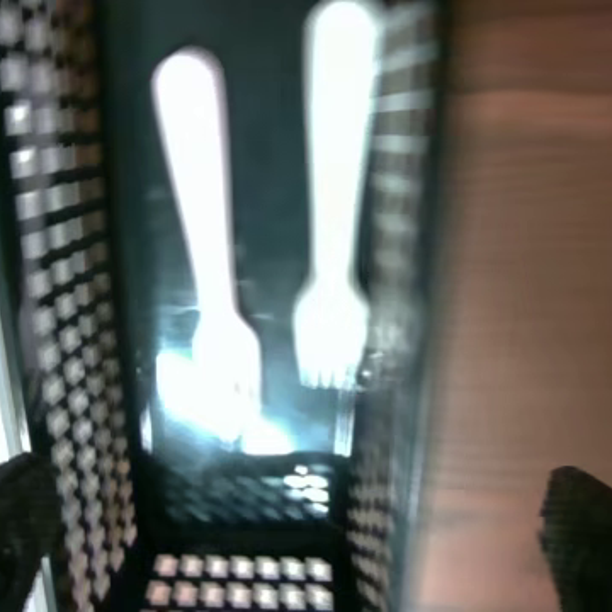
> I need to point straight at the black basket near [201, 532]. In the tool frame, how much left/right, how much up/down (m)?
Left: 0.048 metres, down: 0.148 metres
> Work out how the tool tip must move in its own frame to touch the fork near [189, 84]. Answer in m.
Left: 0.042 metres, up: 0.060 metres, forward: 0.154 metres
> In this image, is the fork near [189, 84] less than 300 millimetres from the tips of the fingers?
Yes
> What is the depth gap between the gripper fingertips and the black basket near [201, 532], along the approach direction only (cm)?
13.1 centimetres
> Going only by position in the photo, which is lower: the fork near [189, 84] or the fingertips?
The fingertips
